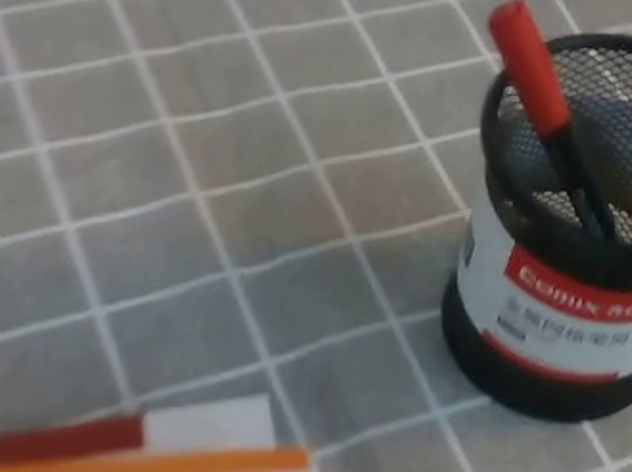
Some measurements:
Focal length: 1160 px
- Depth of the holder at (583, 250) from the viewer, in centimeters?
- ~33.0 cm
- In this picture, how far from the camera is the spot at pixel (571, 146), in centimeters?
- ~35.3 cm
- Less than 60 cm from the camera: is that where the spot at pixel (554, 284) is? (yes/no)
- yes
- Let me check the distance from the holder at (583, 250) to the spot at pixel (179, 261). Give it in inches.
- ~6.4 in
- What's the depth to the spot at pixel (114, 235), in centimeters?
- ~43.8 cm
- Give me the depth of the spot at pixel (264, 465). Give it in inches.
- ~12.4 in
